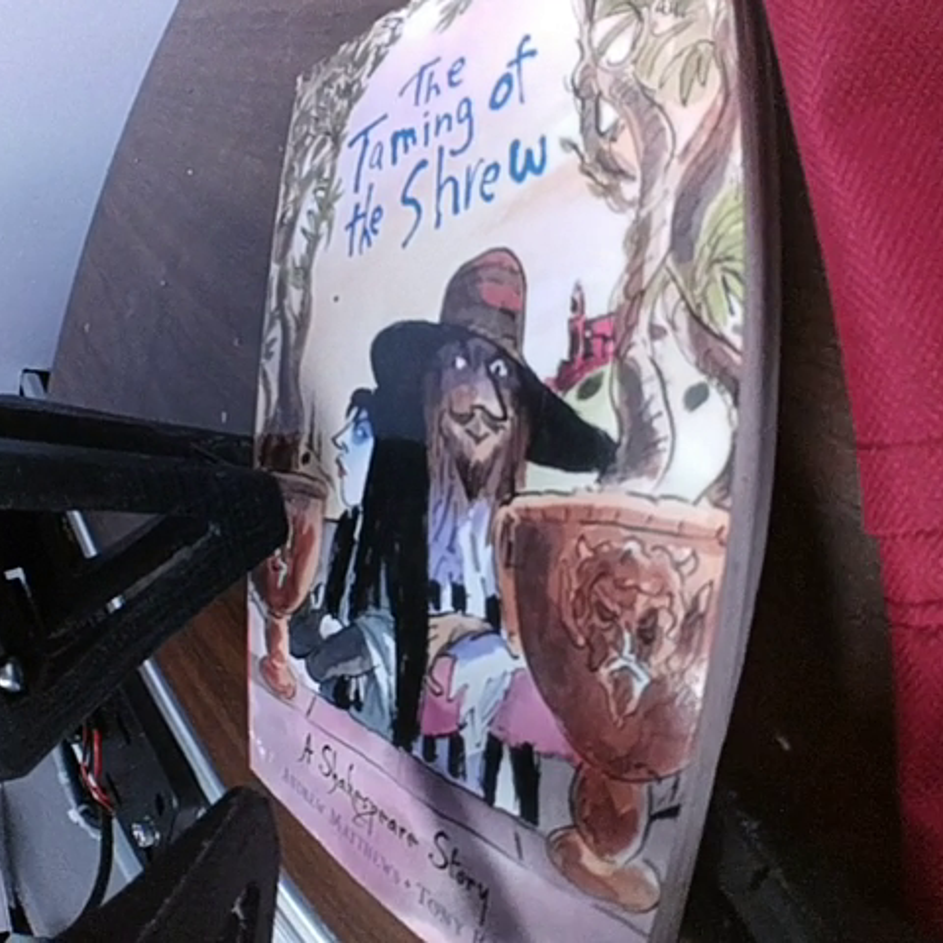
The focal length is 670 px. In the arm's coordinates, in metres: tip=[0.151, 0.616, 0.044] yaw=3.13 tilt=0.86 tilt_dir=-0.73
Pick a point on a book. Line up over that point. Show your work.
Book: at (501, 608)
Spot straight below the gripper: (503, 813)
Gap right in the image ≈ 0.002 m
Gap up in the image ≈ 0.034 m
Image right, in the arm's axes = (cos(yaw), sin(yaw)) = (cos(3.13), sin(3.13)) = (-1.000, 0.012)
Image up, in the arm's axes = (-sin(yaw), cos(yaw)) = (-0.012, -1.000)
Move = gap right · image right + gap up · image up = 0.002 · (-1.000, 0.012) + 0.034 · (-0.012, -1.000) = (-0.002, -0.034) m
New position = tip + move = (0.151, 0.616) + (-0.002, -0.034) = (0.149, 0.582) m
Length of the move = √((-0.002)² + (-0.034)²) = 0.034 m
Already lined up (within 0.02 m)? 0.034 ≥ 0.02, so no
